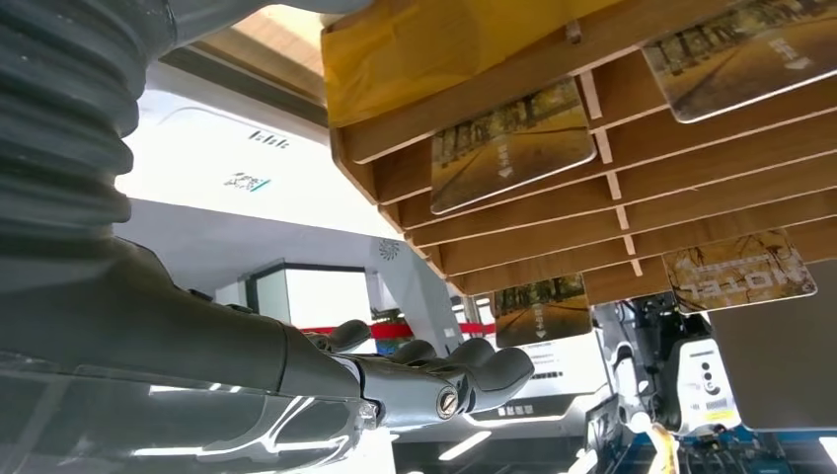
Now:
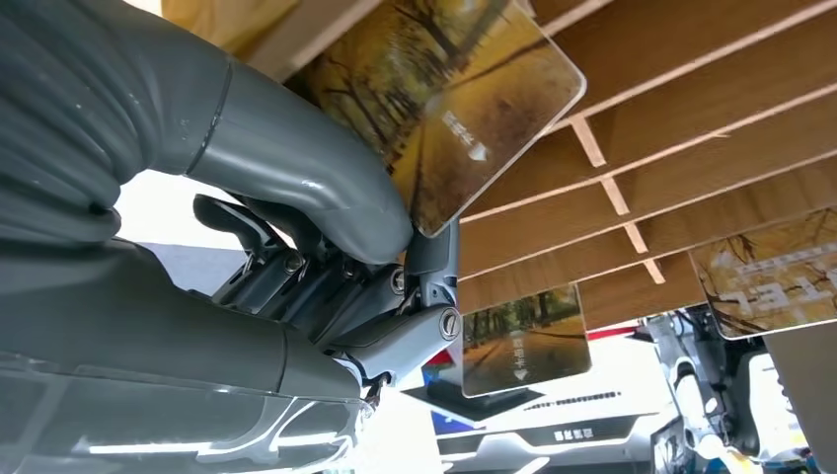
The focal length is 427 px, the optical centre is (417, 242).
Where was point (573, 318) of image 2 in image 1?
[579, 297]
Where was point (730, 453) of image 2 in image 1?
[656, 428]
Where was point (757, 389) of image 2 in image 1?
[684, 372]
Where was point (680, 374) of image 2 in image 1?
[620, 357]
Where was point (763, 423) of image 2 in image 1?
[686, 402]
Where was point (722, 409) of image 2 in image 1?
[652, 389]
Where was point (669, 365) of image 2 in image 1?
[611, 348]
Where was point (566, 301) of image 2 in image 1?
[574, 285]
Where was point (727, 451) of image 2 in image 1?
[653, 427]
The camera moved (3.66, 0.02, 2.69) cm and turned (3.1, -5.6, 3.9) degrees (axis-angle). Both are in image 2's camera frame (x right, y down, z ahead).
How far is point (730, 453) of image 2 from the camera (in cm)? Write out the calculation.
Match in image 1: (656, 428)
Lens distortion: small
Corrected for the turn = (656, 428) rotated by (-3.1, 5.6, -3.9) degrees = (736, 450)
Parallax in x = 736 - 730 = 6 px, too small to triangulate
Estimated depth ~ 169.1 cm
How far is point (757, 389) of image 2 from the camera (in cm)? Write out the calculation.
Match in image 1: (684, 372)
Lens distortion: small
Corrected for the turn = (684, 372) rotated by (-3.1, 5.6, -3.9) degrees = (762, 386)
Parallax in x = 762 - 757 = 5 px, too small to triangulate
Estimated depth ~ 163.5 cm
